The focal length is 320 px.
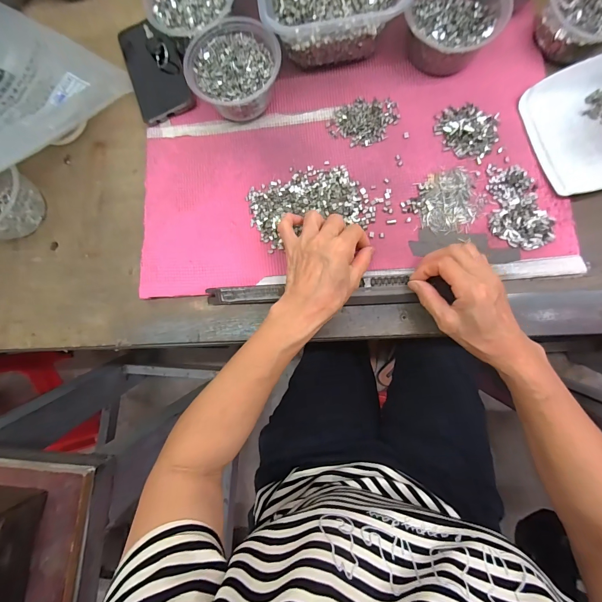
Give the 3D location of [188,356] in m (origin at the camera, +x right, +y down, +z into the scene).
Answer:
(-0.395, 0.196, 1.107)

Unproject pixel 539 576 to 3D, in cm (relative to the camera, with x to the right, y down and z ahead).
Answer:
(18.0, 20.8, 23.8)

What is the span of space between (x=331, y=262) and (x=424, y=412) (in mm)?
324

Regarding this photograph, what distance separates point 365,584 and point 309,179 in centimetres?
40.0

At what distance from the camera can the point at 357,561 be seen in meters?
0.235

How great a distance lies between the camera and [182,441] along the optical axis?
311mm

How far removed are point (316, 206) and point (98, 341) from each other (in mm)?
324

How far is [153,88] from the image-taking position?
432mm

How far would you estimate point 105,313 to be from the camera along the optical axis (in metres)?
0.408

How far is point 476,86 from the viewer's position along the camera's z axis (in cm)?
40.1

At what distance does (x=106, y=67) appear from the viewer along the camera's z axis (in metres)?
0.433

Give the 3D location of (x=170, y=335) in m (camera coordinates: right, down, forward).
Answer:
(-0.165, 0.043, 0.398)

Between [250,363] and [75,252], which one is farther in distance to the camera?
[75,252]

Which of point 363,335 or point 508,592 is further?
point 363,335

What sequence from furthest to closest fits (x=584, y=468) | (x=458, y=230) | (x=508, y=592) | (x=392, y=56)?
1. (x=392, y=56)
2. (x=458, y=230)
3. (x=584, y=468)
4. (x=508, y=592)

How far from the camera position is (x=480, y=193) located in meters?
0.379

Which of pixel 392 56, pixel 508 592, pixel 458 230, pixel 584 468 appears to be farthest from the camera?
pixel 392 56

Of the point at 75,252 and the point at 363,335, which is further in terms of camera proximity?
the point at 75,252

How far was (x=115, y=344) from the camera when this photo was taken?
0.398 m

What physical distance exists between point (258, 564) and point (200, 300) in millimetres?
278

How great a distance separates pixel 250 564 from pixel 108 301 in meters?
0.339

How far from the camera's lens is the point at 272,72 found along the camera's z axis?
373 millimetres

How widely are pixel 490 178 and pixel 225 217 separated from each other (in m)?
0.329
